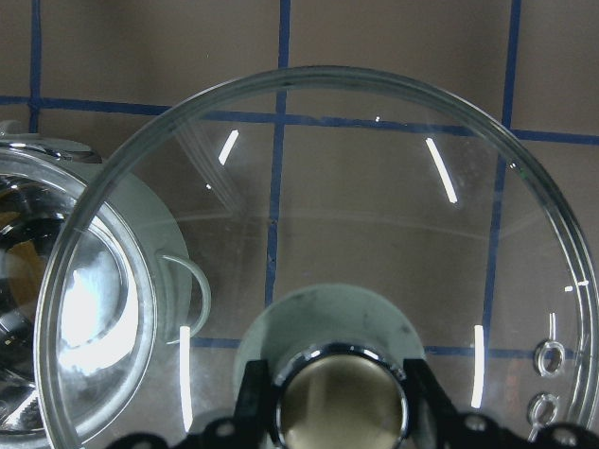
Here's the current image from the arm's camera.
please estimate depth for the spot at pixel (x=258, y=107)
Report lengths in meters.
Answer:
0.442 metres
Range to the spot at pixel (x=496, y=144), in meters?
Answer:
0.181 metres
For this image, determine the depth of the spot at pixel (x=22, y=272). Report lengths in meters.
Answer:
0.406 metres
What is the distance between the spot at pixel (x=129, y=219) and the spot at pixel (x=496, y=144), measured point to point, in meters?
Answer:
0.245 metres
